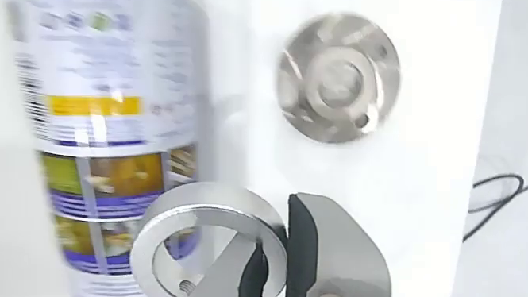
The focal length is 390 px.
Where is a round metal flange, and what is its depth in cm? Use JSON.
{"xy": [340, 76], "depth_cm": 16.8}
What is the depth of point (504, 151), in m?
0.75
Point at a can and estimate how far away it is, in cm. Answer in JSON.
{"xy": [106, 102], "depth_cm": 13.0}
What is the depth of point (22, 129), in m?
0.20
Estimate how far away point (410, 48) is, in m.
0.17
